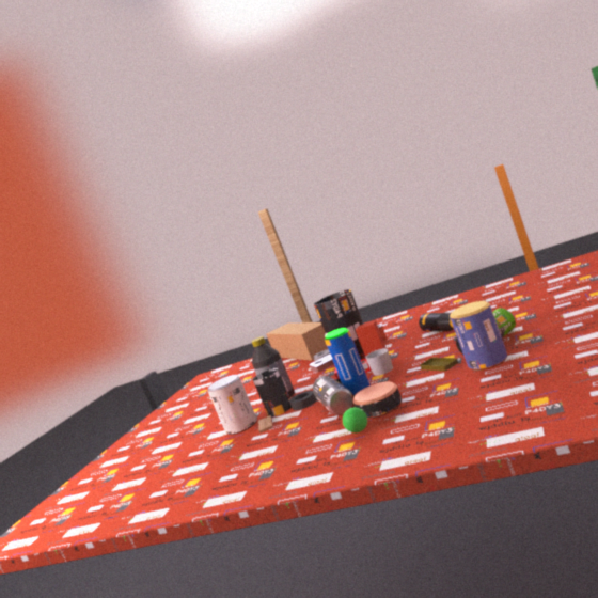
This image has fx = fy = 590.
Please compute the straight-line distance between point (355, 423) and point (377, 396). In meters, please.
0.077

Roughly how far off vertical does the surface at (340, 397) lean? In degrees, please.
1

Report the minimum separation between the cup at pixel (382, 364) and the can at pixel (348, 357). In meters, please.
0.049

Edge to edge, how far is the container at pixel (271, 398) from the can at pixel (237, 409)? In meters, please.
0.023

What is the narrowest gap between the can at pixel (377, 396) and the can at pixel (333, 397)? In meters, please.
0.014

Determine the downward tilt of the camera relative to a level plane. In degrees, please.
7

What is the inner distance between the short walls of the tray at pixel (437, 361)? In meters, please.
0.073

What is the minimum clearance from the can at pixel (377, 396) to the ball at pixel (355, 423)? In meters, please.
0.020

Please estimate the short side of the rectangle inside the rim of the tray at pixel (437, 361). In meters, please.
0.035

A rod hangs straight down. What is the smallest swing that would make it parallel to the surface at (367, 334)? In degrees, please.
0

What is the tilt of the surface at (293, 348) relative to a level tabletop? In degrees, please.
90

